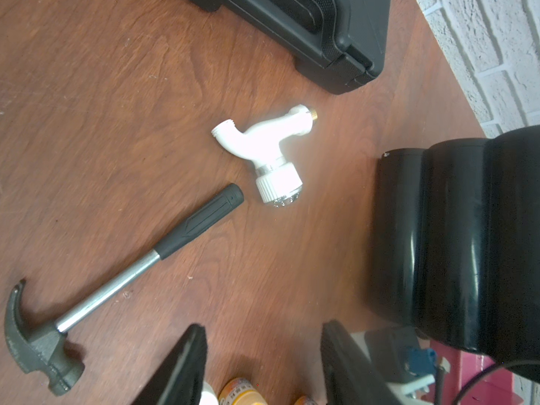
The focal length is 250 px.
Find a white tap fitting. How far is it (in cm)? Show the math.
Location: (255, 145)
Edges: (263, 121), (281, 206)
Span in the image = sqrt((281 - 263)**2 + (206 - 121)**2) = 87 px
Actual span ~ 7.0 cm
Distance = focal length * actual span / span in the image = 250 * 7.0 / 87 = 20.1 cm
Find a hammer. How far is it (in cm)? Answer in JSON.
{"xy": [34, 345], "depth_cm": 13.6}
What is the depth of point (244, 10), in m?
0.199
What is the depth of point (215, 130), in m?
0.198
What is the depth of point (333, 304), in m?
0.290
